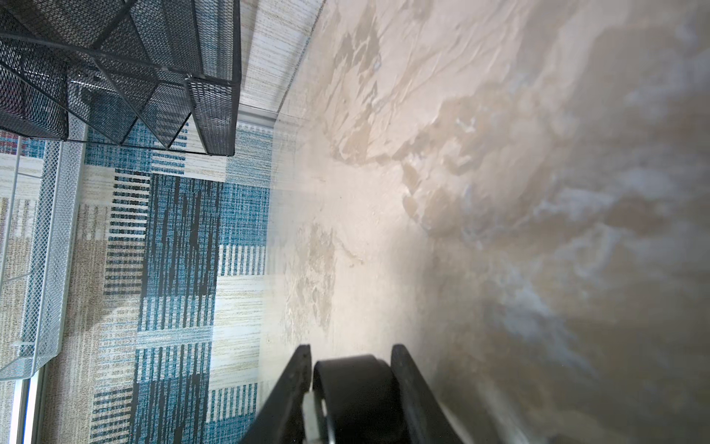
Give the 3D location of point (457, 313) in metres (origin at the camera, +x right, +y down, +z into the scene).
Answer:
(0.038, 0.031, 0.088)

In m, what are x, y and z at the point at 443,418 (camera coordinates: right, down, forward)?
(0.023, 0.046, 0.062)

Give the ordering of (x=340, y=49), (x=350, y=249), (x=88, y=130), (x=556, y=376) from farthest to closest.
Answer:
(x=88, y=130) > (x=340, y=49) > (x=350, y=249) > (x=556, y=376)

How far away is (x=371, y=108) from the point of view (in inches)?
6.14

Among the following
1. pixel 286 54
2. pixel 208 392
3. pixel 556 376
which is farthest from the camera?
pixel 208 392

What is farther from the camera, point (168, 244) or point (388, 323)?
point (168, 244)

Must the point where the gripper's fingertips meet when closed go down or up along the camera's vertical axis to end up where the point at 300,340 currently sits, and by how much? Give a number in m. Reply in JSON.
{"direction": "down", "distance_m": 0.071}

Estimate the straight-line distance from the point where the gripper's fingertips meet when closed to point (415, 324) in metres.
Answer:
0.03

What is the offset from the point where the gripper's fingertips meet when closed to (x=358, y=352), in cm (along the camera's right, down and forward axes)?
(0.6, 2.6, 5.7)

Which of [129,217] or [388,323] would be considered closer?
[388,323]

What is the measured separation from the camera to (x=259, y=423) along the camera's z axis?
0.06 metres

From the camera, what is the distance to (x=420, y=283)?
0.348ft

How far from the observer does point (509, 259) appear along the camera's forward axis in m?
0.07

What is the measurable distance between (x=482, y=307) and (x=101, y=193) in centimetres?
70.4

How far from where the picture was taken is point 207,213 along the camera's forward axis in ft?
1.94

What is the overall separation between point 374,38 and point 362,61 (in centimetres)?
1.5

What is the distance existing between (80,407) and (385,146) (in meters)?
0.77

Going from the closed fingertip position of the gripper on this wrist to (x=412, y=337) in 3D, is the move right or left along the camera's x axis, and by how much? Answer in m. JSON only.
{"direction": "right", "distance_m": 0.028}

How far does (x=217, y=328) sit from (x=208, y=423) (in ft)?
0.69

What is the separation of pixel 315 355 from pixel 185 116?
1.572ft

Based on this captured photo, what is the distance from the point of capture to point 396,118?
0.13 meters

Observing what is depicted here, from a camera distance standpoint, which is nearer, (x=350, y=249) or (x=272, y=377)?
(x=350, y=249)

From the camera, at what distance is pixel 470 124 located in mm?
88

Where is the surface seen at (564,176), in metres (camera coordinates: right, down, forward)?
(0.053, -0.010, 0.062)

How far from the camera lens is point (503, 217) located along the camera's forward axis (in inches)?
2.97

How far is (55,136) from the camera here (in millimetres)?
394

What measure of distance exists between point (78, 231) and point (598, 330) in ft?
2.43
